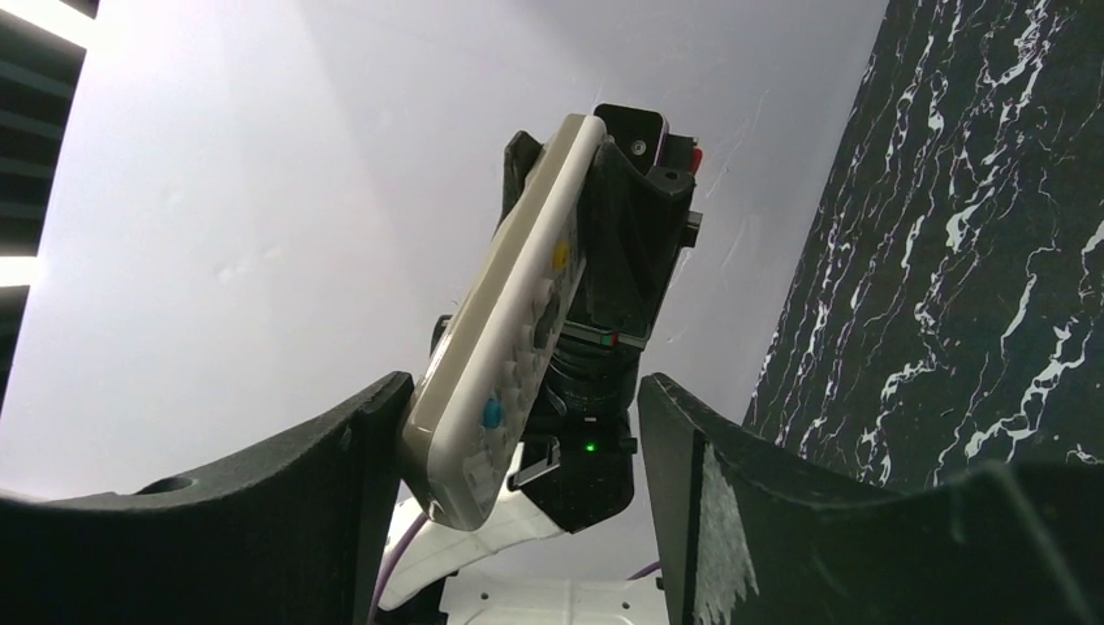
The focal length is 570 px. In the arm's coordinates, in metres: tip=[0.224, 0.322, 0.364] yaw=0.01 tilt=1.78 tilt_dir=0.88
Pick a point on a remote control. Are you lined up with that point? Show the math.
Remote control: at (477, 389)
Going straight down, the gripper lands at: (524, 385)
Offset right in the image ≈ 0.003 m
Offset up in the image ≈ -0.024 m
Image right, in the arm's axes = (cos(yaw), sin(yaw)) = (cos(0.01), sin(0.01)) = (1.000, 0.010)
Image up, in the arm's axes = (-sin(yaw), cos(yaw)) = (-0.010, 1.000)
Move = offset right * image right + offset up * image up = 0.003 * (1.000, 0.010) + (-0.024) * (-0.010, 1.000) = (0.003, -0.024) m
Target = tip + move = (0.224, 0.322) + (0.003, -0.024) = (0.227, 0.298) m
Distance to move = sqrt(0.003^2 + (-0.024)^2) = 0.024 m
Lined up (within 0.02 m)? 0.024 >= 0.02, so no
